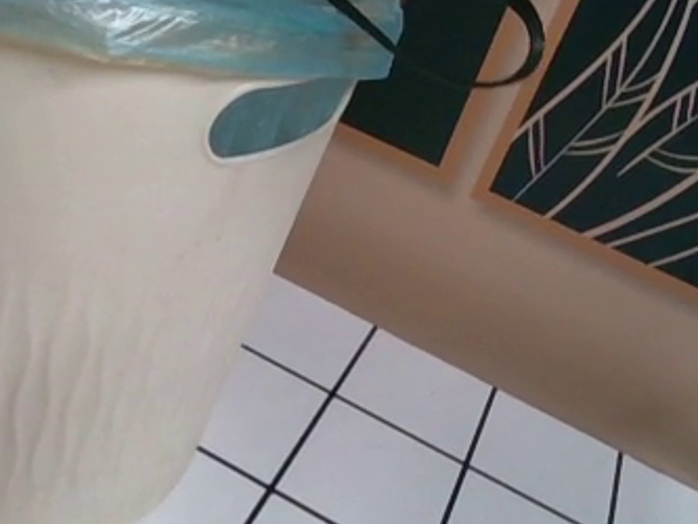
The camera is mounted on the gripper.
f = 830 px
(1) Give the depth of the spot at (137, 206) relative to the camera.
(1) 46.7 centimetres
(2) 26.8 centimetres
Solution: 2
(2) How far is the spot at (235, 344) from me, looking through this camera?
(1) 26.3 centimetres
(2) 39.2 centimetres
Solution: 2
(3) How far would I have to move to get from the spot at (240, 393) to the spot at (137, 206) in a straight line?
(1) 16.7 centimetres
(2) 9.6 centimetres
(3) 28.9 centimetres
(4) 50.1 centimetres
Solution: 3
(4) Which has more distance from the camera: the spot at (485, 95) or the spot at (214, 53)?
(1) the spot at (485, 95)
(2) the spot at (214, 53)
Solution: 1
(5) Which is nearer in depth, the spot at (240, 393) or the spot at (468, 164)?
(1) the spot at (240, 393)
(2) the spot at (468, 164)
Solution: 1
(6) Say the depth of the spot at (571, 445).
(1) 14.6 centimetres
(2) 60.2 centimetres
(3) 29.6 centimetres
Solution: 2
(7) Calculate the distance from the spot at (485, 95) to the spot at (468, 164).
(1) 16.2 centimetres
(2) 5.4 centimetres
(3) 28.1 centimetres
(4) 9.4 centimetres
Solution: 2
